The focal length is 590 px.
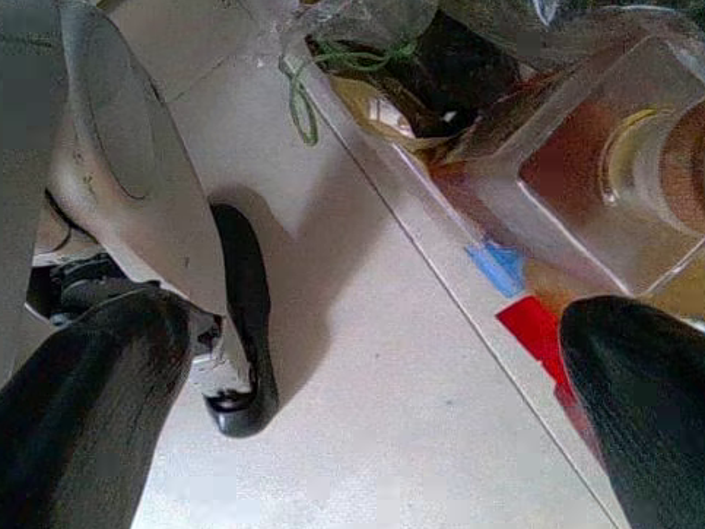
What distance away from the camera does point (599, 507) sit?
598mm

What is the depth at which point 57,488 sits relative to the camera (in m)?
0.061

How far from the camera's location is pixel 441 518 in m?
0.595

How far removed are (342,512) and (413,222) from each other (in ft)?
0.975

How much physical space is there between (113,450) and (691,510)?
0.229ft

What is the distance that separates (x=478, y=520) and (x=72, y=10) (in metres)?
0.567

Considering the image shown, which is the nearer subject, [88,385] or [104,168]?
[88,385]

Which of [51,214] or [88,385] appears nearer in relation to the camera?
[88,385]

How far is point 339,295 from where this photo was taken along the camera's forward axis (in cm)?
57.3

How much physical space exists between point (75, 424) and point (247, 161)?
20.21 inches

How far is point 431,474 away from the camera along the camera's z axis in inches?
23.29

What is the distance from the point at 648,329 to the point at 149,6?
0.570 metres

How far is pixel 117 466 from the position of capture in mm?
75

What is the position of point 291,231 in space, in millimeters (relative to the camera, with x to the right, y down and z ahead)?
(-59, -31, 563)

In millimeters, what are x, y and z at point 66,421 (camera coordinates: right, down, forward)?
(-32, 17, 64)

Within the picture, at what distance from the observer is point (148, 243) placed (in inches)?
9.49

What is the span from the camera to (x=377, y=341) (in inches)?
22.79

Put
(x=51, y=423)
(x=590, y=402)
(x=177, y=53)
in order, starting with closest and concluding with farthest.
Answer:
(x=51, y=423) < (x=590, y=402) < (x=177, y=53)

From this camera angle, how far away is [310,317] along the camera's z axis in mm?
571

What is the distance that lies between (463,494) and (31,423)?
58.9 centimetres

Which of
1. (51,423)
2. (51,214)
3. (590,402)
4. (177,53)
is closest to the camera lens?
(51,423)

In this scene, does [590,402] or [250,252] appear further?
[250,252]

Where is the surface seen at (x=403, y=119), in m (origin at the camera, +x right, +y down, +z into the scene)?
(0.027, -0.077, 0.315)
